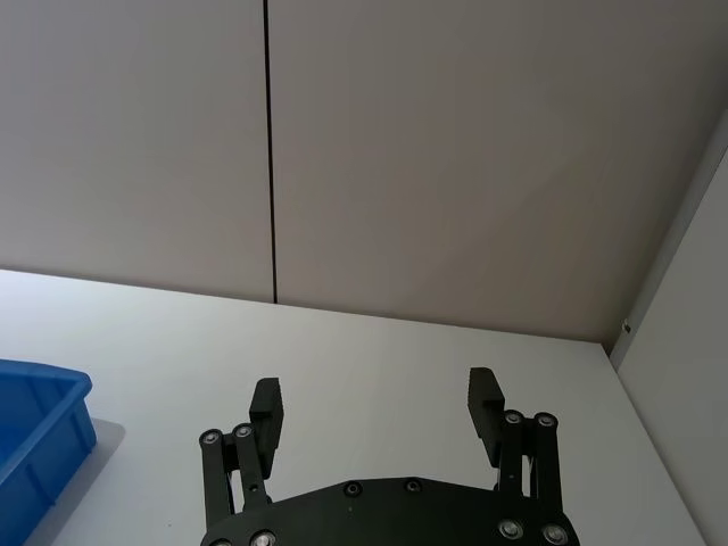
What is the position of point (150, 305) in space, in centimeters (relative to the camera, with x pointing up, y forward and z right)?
(-4.0, 56.4, -26.8)

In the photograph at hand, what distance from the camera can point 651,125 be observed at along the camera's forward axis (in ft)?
1.416

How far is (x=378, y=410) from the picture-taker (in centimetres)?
45.5

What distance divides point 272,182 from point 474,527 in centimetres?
46.0

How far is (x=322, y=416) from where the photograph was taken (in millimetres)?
442

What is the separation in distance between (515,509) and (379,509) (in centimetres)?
3.2

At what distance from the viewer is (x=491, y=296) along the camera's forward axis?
0.556 metres

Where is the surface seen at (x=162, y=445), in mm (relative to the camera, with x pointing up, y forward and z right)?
(-154, 399, -179)

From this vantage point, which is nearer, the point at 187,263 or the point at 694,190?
the point at 694,190

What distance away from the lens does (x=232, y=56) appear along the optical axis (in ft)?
1.465

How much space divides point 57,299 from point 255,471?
55.0 centimetres

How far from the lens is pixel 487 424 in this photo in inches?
5.98

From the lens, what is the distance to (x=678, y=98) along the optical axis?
0.417 metres

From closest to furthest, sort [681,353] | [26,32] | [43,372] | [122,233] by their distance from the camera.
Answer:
[43,372] → [681,353] → [26,32] → [122,233]

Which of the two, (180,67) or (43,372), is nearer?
(43,372)

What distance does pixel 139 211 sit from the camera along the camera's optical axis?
1.811 ft

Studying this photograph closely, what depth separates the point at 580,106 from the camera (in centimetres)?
43.1

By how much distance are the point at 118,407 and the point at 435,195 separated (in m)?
0.389

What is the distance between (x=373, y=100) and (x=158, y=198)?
0.285 metres

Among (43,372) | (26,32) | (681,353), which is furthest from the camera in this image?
(26,32)

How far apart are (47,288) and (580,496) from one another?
0.653m

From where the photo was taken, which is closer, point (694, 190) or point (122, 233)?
point (694, 190)

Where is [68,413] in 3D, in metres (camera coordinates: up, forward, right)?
(-0.107, 0.339, -0.224)
